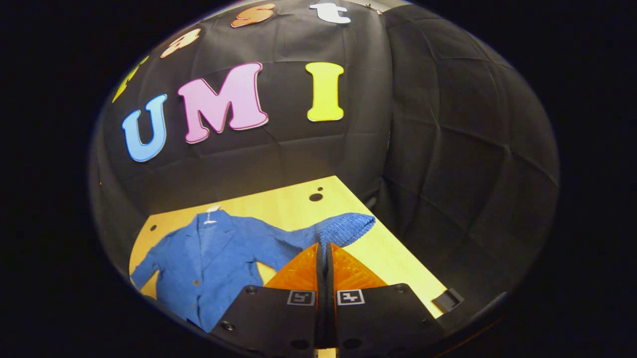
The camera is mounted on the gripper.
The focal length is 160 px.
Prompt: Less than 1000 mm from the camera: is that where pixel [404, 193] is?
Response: Yes

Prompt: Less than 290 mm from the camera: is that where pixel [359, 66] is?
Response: No

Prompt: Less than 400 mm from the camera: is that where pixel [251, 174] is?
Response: No

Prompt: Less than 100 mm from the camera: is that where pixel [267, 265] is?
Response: No

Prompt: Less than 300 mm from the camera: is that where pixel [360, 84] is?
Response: No

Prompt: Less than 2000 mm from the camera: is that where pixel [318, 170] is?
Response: Yes

